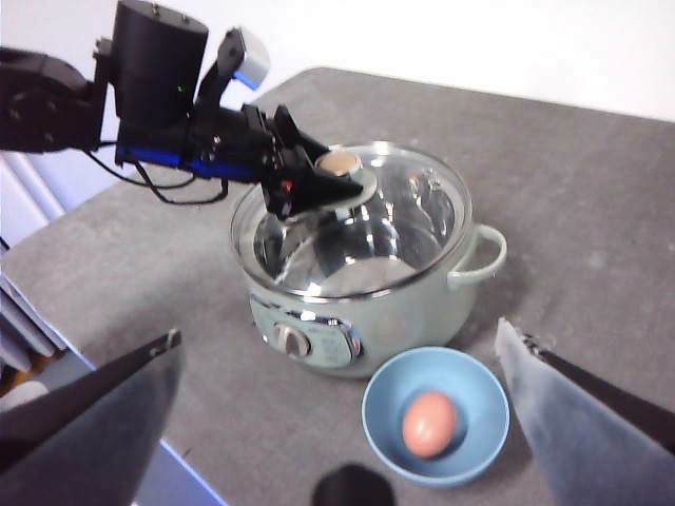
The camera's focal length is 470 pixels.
The egg at (428, 422) is how far from the camera in cm? Answer: 40.4 centimeters
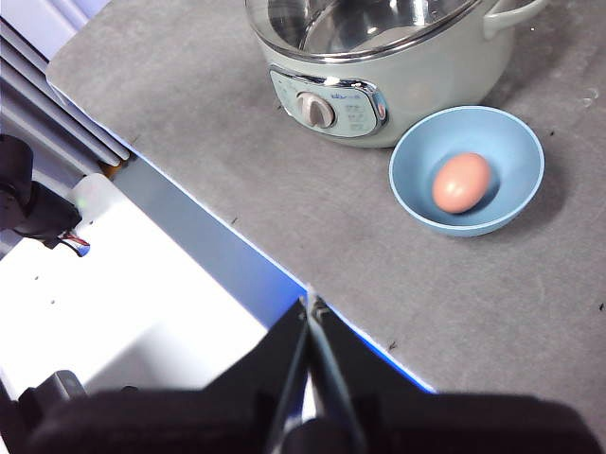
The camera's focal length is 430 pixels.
The steamer at (379, 85) is how far from the camera in cm? Answer: 35.3 centimeters
